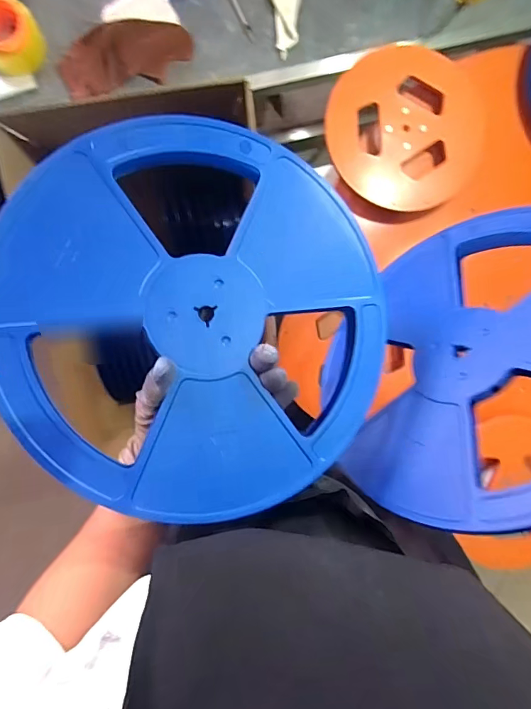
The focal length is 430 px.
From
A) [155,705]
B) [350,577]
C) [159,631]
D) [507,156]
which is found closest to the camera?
[155,705]

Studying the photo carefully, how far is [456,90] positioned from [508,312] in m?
0.545

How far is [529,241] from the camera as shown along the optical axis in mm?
426

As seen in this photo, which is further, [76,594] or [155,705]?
[76,594]

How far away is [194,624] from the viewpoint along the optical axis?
20.7cm

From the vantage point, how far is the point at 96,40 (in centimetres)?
75.6

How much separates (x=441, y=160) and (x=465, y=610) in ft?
2.412

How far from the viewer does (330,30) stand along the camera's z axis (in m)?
0.806

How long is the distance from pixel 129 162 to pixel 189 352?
0.160m

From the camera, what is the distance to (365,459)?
1.403ft

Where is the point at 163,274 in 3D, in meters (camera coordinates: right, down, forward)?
(-0.082, -0.064, 0.343)

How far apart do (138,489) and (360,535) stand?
0.202 metres

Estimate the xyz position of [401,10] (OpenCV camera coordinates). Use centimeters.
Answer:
(25.1, -63.7, 81.0)

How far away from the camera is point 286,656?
0.665 feet

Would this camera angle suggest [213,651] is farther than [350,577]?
No

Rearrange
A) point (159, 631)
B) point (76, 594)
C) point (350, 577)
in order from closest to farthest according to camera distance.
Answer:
point (159, 631) → point (350, 577) → point (76, 594)

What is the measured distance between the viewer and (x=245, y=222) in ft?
1.214

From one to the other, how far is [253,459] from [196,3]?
33.78 inches

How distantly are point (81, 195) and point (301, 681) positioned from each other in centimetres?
34.1

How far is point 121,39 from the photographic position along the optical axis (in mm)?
738

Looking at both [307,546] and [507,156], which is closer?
[307,546]

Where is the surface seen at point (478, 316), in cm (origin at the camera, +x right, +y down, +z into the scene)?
(20.9, -3.7, 42.7)

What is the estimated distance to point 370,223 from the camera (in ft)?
2.544
